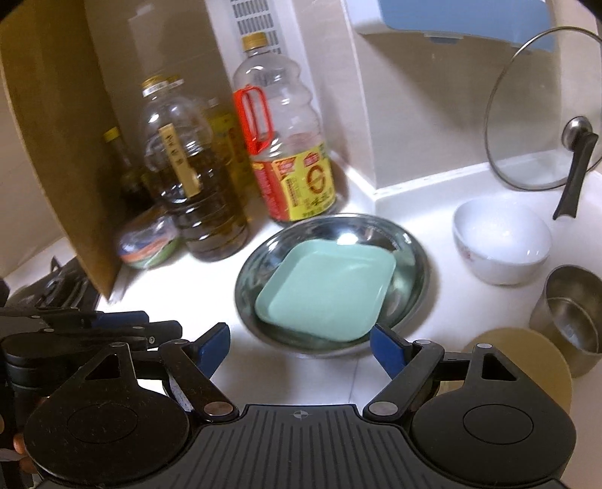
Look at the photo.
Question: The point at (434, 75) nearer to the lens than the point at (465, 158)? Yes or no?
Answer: yes

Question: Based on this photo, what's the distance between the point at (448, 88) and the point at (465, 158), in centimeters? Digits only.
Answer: 11.6

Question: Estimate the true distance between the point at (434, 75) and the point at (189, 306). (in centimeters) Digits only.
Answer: 44.6

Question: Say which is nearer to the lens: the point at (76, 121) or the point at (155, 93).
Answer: point at (155, 93)

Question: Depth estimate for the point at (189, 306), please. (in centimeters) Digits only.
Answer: 36.5

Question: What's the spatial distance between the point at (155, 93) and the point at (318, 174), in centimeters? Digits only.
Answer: 25.7

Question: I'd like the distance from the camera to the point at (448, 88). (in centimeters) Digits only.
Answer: 28.3

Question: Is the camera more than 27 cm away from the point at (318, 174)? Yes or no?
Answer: yes

